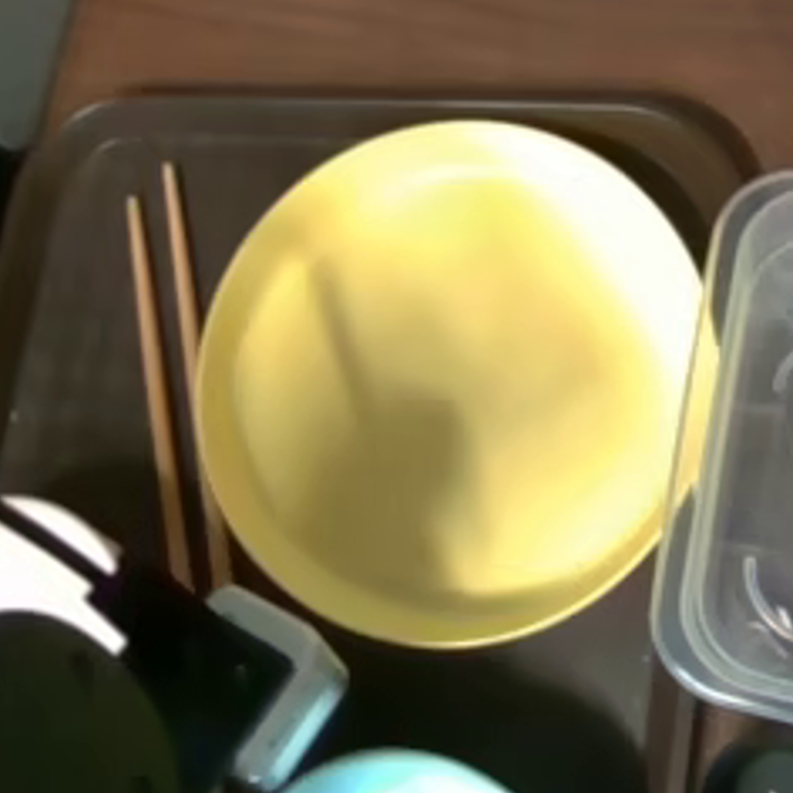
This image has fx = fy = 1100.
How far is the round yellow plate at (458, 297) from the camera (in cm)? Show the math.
True size ≈ 18.8 cm
Edges: (398, 638), (486, 122)
Size in pixels = √((486 − 398)² + (638 − 122)²) = 523 px
Distance from the camera = focal length × true size ÷ size in pixels = 1100 × 18.8 ÷ 523 = 39.5 cm
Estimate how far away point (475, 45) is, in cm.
42.8
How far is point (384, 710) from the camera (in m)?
0.38
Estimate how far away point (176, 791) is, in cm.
21.8
